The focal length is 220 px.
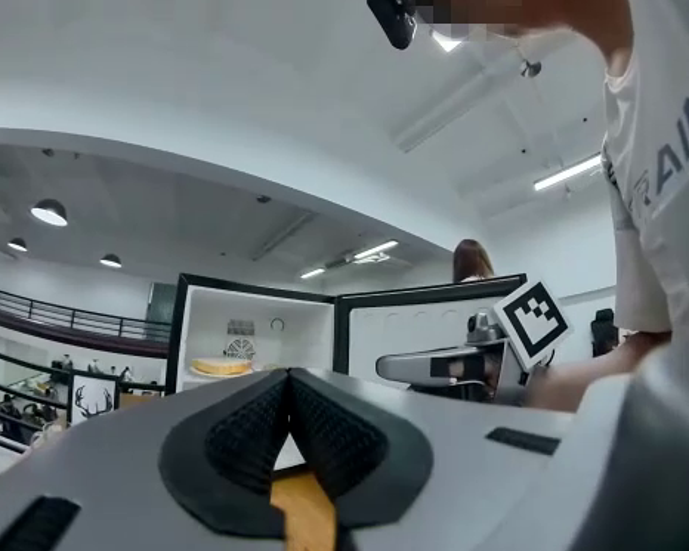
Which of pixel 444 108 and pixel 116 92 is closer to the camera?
pixel 116 92

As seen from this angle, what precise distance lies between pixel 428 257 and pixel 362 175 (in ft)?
10.750

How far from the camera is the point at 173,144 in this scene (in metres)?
1.022

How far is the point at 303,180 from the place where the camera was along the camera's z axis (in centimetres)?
165.8

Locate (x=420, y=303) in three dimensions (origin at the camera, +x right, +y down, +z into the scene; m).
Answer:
(0.161, 0.059, 0.479)

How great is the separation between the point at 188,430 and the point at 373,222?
226.2 cm

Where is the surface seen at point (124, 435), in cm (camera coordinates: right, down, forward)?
(-5.8, 4.8, 3.6)

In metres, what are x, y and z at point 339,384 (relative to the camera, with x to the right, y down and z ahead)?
(-0.001, 0.046, 0.092)

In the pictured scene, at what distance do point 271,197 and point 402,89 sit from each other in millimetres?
2023

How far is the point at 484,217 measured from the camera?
4.467m

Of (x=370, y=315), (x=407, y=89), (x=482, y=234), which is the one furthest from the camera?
(x=482, y=234)

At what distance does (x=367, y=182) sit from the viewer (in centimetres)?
221.9

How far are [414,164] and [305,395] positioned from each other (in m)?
3.473

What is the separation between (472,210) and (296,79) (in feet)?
12.650

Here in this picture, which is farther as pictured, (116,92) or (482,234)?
(482,234)

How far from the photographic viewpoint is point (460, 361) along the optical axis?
0.202 m

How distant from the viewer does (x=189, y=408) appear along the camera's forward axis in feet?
0.195

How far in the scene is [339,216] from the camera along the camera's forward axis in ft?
6.635

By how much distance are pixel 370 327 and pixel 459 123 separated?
123.08 inches

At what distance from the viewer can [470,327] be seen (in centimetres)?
24.7

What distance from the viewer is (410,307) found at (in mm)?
490

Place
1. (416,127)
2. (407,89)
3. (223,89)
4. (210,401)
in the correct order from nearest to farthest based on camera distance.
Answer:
1. (210,401)
2. (223,89)
3. (407,89)
4. (416,127)

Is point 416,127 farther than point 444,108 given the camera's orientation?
Yes
